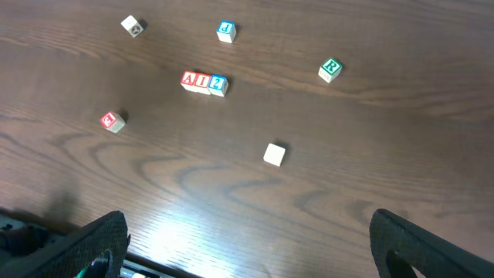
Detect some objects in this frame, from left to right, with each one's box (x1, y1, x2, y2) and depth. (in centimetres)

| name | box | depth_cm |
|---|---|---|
| white cube | [100, 111, 126, 133] | 51.2 |
| white cube | [121, 15, 143, 38] | 57.0 |
| white cube | [181, 71, 198, 92] | 51.1 |
| white cube | [193, 73, 211, 95] | 50.4 |
| white cube | [208, 75, 228, 97] | 49.6 |
| white cube | [217, 21, 236, 43] | 52.6 |
| white cube | [264, 144, 286, 167] | 44.6 |
| white cube | [319, 58, 343, 83] | 47.1 |

